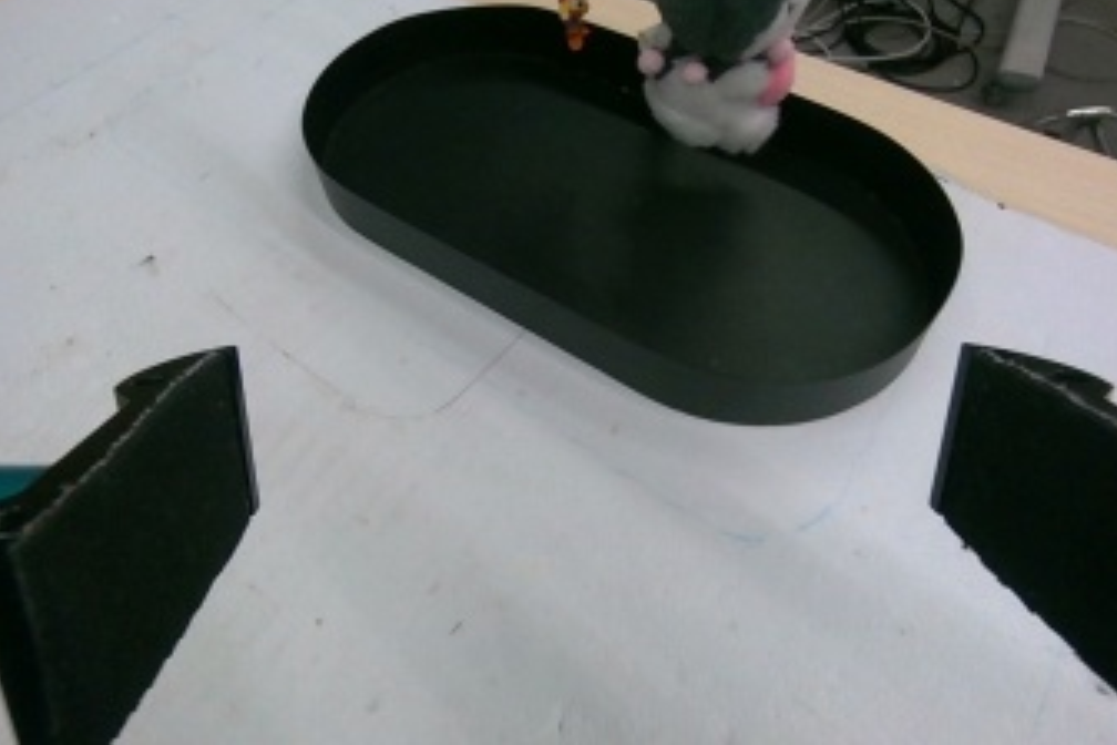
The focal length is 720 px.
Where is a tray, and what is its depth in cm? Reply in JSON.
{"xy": [510, 304], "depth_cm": 28.3}
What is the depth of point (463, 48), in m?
0.391
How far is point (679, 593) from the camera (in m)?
0.226
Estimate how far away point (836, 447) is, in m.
0.251
